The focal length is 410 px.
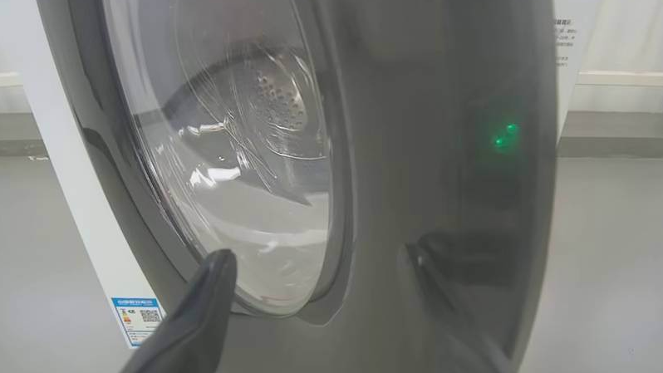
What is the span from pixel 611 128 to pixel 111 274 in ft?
4.586

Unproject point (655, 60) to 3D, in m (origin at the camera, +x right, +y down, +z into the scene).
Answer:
(1.008, -0.394, 1.274)

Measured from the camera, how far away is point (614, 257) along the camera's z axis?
0.843 meters

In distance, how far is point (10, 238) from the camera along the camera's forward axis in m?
0.901

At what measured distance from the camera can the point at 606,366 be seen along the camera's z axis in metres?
0.628

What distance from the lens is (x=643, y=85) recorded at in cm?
135.0

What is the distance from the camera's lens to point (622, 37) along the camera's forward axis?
1244 millimetres

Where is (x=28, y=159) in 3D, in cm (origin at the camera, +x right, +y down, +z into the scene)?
(-92.9, -8.4, 124.8)

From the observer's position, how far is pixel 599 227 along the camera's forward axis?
93.0 cm

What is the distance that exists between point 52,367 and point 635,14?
1.652 m

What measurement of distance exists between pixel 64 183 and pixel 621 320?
868mm

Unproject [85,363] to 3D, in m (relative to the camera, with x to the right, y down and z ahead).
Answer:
(-0.380, 0.275, 0.633)

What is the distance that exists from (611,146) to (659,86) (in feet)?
1.079

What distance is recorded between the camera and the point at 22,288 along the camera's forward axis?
2.531 ft

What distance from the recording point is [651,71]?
4.237 ft

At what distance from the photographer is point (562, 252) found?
2.813 ft

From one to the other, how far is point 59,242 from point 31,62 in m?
0.633
